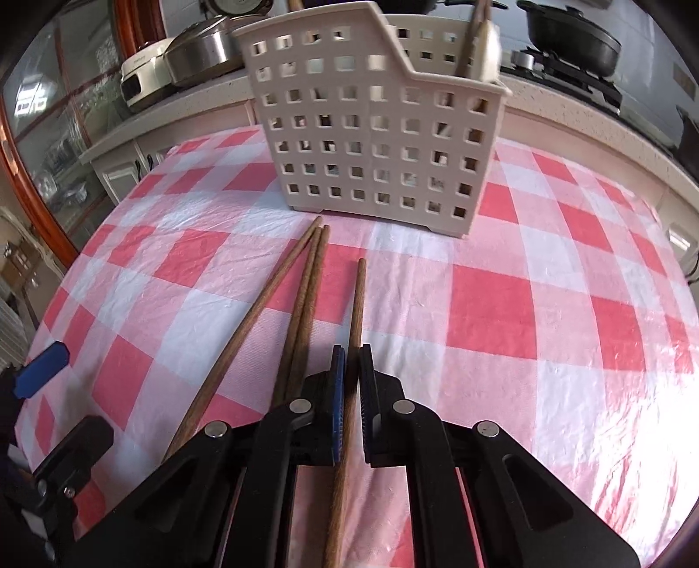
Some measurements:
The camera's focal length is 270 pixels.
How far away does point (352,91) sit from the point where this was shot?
approximately 114 millimeters
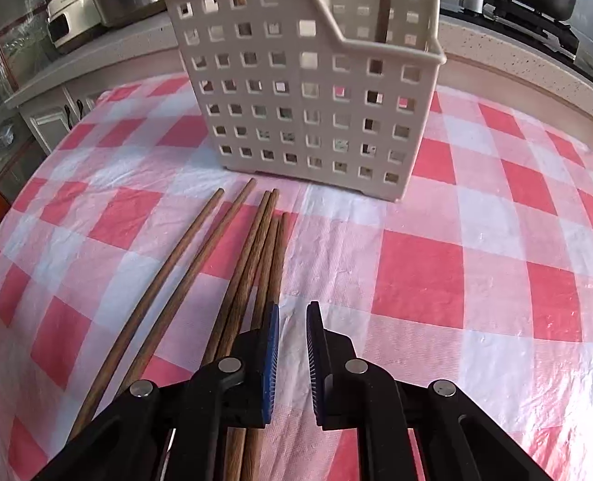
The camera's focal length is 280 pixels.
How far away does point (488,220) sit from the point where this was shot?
approximately 175 millimeters
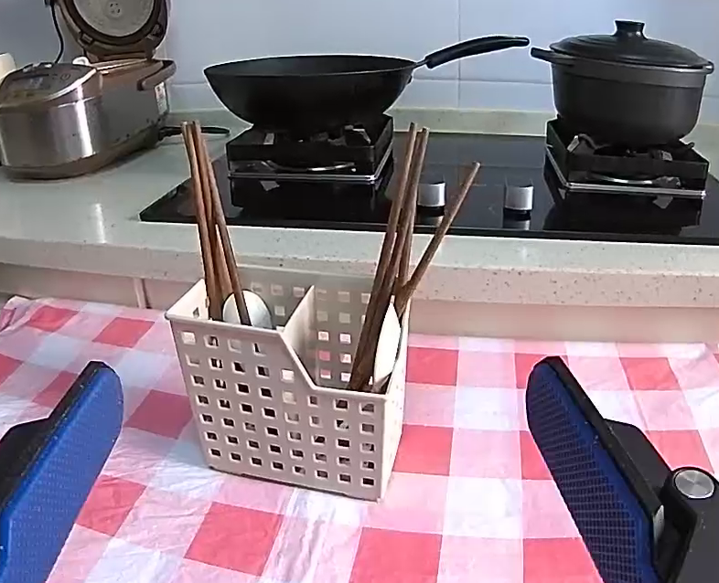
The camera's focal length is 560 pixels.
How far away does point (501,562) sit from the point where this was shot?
approximately 343 millimeters
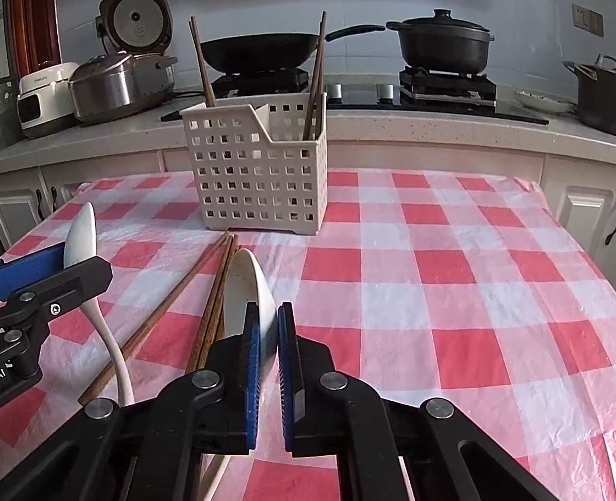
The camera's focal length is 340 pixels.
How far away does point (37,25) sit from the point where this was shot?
approximately 835 millimeters
